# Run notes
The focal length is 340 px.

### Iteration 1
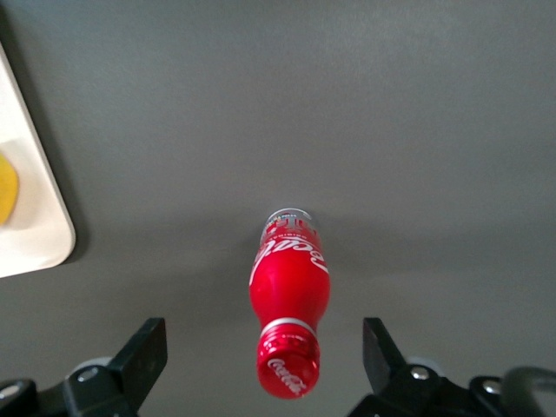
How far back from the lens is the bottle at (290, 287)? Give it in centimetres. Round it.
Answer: 16 centimeters

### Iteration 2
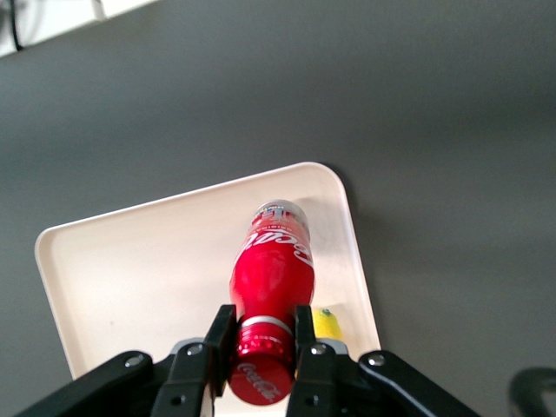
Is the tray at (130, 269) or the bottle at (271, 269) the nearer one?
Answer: The bottle
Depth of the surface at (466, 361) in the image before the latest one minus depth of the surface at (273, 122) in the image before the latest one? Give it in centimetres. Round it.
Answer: 5 centimeters
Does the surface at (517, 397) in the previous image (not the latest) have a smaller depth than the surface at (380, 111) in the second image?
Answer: Yes
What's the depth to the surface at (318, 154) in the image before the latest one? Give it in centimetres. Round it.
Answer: 29 centimeters
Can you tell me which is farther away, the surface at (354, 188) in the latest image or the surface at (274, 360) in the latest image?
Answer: The surface at (354, 188) in the latest image
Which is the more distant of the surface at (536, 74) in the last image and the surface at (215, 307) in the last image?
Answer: The surface at (215, 307) in the last image
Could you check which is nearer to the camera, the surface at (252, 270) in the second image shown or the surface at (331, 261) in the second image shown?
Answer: The surface at (252, 270) in the second image shown
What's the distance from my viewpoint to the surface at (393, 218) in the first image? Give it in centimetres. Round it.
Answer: 30 centimeters
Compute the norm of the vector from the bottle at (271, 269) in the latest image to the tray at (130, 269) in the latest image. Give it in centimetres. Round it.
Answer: 26 centimeters
